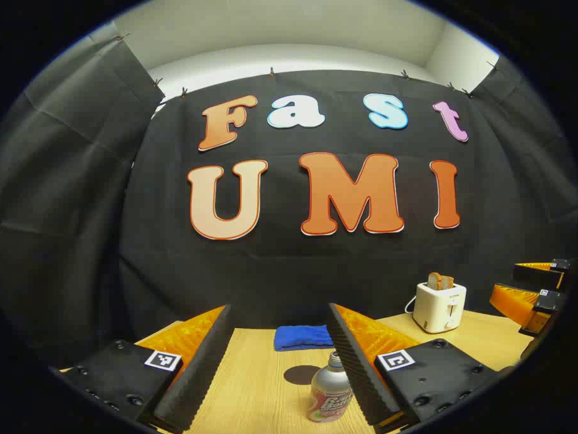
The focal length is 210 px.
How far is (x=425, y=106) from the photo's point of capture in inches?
27.48

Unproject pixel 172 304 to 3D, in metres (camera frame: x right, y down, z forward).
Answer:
(-0.406, 0.352, 0.567)

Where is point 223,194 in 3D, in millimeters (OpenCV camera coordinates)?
(-215, -85, 638)

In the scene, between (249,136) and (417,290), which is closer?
(417,290)

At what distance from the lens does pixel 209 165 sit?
678 millimetres

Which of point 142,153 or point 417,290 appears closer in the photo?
point 417,290

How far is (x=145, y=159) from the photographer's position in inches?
26.36

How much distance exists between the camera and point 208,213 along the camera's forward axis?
622 millimetres

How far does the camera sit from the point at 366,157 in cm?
64.5

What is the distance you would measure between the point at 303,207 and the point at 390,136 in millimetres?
481

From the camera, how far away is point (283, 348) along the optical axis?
432mm

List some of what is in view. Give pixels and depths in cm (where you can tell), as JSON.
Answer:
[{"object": "silver water bottle", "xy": [330, 394]}, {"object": "small dark round coaster", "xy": [301, 374], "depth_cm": 30.7}, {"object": "light wooden table", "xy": [257, 396]}, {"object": "white toaster", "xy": [440, 306]}, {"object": "folded blue cloth", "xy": [305, 337], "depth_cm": 45.7}]

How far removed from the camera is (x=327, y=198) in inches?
24.43

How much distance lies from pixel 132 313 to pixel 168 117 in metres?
1.010

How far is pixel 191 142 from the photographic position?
2.326 ft

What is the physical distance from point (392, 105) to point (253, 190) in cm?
74.7

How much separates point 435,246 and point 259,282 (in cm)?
64.1
